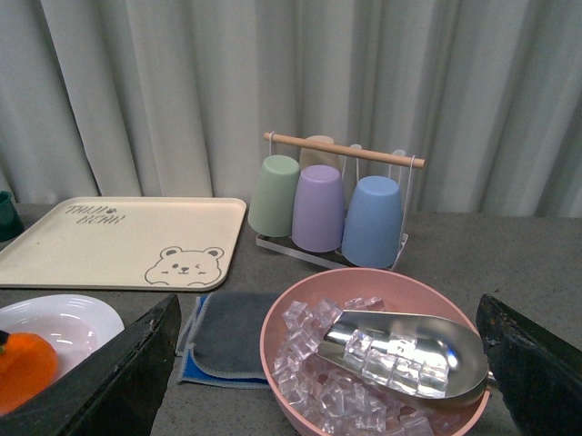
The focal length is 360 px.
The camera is 354 mm above the tabletop.
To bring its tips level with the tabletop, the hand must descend 284 mm.
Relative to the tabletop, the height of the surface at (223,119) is 183 mm.
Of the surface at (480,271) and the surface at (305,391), the surface at (305,391) is higher.
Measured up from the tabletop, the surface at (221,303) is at 19 mm.
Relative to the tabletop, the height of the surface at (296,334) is 76 mm.
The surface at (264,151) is 133 mm above the tabletop.
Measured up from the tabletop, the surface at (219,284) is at 0 mm.
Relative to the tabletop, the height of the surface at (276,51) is 297 mm.
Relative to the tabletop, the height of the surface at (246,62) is 281 mm.
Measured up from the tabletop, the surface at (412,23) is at 336 mm.
